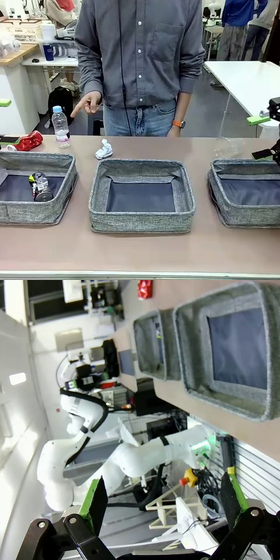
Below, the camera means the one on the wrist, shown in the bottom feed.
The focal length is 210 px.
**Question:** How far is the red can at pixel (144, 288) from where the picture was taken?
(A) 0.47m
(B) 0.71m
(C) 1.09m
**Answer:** (B) 0.71m

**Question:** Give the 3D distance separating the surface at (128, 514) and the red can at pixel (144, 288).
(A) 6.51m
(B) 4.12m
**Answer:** (B) 4.12m

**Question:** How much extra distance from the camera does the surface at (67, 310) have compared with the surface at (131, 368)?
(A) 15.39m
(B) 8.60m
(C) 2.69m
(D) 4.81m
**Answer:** (C) 2.69m

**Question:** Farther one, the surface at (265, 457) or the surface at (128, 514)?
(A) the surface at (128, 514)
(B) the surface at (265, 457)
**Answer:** (A) the surface at (128, 514)

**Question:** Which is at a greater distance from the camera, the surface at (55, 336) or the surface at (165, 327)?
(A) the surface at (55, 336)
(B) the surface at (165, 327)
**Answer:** (A) the surface at (55, 336)

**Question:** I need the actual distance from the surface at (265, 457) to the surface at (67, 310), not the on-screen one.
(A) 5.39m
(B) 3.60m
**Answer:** (A) 5.39m

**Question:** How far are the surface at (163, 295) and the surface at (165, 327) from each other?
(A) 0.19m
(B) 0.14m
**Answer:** (A) 0.19m

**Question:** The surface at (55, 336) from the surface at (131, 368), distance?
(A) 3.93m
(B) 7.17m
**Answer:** (A) 3.93m

